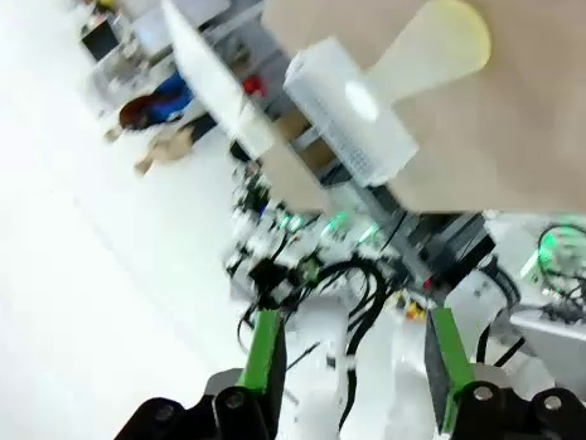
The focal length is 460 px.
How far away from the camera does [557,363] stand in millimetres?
1059

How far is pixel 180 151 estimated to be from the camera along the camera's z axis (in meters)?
4.73

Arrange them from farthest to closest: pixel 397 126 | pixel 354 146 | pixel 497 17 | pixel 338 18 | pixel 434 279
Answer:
pixel 434 279 → pixel 354 146 → pixel 397 126 → pixel 338 18 → pixel 497 17

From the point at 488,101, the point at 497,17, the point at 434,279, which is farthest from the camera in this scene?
the point at 434,279

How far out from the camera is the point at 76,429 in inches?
182.02

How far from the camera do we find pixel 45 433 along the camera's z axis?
452.5cm

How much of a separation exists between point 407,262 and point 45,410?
4.79 metres

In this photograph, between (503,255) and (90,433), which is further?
(90,433)

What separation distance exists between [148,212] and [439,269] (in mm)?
3695

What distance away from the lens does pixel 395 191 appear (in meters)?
1.07

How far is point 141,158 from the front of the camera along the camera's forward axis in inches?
190.79

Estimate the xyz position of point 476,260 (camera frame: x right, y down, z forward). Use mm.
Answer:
(932, 207, 2184)

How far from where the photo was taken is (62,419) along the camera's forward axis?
4587mm

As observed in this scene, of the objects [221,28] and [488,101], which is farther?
[221,28]

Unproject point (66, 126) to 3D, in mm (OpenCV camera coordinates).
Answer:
(-2565, -1032, 4634)

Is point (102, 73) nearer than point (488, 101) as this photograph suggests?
No

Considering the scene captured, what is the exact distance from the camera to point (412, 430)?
0.84 metres

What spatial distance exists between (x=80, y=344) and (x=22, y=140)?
238.0 centimetres

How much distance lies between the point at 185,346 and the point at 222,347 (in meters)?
0.42

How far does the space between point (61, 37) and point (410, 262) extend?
182.15 inches

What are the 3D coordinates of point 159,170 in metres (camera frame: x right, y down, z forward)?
(-1.486, -0.540, 4.904)

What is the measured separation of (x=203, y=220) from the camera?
5.04 meters

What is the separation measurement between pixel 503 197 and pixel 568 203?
14.4cm
